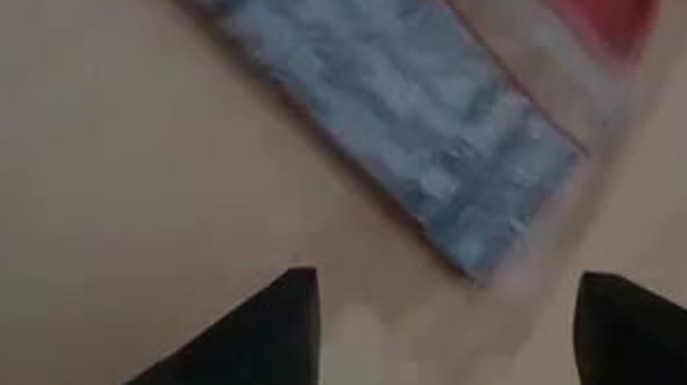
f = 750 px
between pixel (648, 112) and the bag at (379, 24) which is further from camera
pixel (648, 112)
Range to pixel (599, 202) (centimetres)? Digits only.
21.5
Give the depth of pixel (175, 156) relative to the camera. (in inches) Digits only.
5.8
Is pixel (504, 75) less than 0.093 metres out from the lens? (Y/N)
N
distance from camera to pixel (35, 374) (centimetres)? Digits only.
13.0
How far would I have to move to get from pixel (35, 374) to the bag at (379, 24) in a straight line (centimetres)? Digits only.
9.9
